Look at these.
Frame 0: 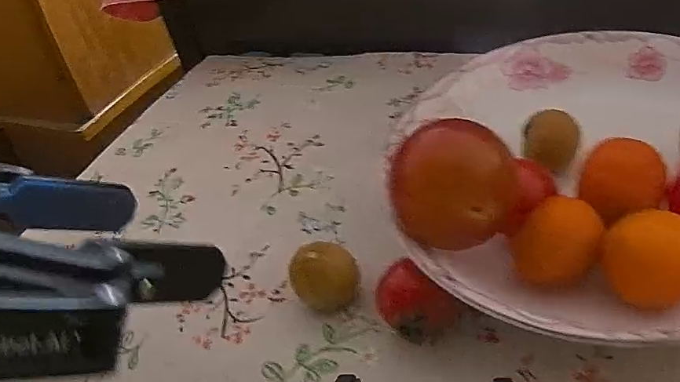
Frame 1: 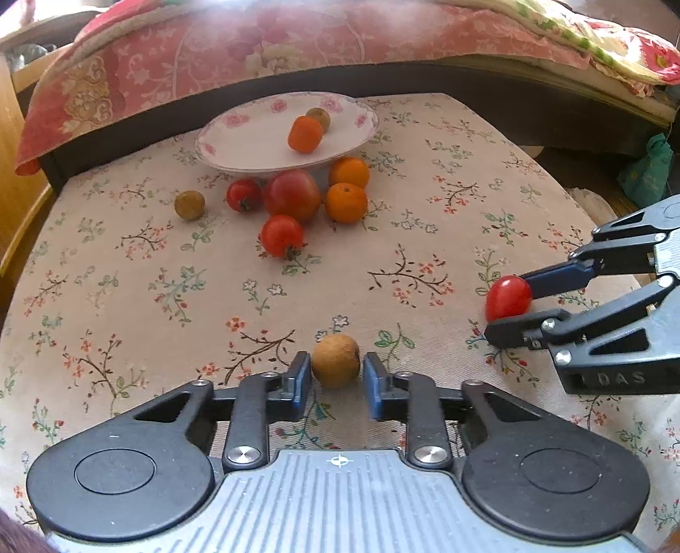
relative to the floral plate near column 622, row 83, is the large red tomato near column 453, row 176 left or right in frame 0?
Left.
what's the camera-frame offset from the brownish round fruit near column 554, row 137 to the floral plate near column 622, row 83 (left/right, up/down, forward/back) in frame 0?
4.4 centimetres right, then 3.5 centimetres up, then 3.5 centimetres forward.
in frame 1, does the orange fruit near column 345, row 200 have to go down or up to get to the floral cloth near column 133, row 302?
Down.
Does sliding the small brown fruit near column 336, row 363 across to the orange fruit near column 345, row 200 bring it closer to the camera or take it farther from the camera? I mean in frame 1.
Farther.
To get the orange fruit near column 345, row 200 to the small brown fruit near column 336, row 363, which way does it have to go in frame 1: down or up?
Down.
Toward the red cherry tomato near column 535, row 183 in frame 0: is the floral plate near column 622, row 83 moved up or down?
Down.
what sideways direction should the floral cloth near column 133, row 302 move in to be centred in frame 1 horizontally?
Right.
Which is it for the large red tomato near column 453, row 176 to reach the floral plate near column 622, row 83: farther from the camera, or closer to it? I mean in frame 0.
Farther.
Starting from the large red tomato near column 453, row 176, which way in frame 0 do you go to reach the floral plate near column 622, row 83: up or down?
Up.
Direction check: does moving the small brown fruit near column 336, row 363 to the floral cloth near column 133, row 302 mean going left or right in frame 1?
Left.
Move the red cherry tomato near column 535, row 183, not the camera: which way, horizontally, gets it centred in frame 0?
Left.
